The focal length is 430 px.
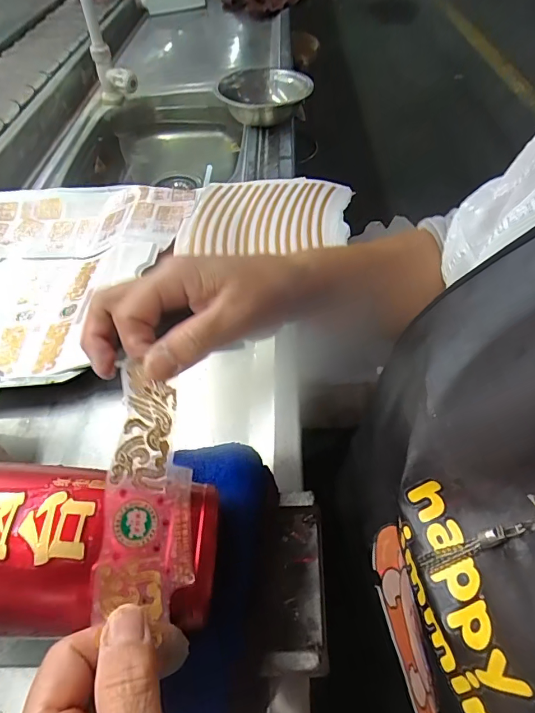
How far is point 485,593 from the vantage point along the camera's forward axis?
186 millimetres

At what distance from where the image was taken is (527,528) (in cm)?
18.2

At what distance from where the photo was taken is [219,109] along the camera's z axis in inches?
36.37

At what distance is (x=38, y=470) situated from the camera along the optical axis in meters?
0.242

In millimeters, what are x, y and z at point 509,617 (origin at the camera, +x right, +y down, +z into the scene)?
(95, 103, 170)

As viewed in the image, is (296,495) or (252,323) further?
(296,495)

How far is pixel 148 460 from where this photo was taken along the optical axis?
8.71 inches

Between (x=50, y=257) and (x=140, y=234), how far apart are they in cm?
12.5

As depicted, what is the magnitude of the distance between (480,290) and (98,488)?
23.0cm

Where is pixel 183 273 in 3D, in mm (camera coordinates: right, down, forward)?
(-46, -45, 237)

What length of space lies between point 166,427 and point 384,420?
0.157 meters

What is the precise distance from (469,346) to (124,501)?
18.9 cm

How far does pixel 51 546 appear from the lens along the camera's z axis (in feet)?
0.657

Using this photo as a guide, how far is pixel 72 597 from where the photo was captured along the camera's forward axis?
20.8 cm

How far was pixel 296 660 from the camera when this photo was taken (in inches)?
9.60

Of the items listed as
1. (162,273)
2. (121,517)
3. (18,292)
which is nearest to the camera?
(121,517)

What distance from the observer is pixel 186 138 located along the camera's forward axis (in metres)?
0.866

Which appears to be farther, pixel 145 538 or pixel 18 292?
pixel 18 292

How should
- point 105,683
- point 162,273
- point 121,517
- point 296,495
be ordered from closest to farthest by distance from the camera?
point 105,683 < point 121,517 < point 162,273 < point 296,495

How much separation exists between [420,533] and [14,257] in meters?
0.576

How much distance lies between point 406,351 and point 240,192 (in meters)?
0.409

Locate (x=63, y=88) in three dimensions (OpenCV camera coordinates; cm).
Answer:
(-46.1, -60.5, 97.2)

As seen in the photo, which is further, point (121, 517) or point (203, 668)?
point (203, 668)
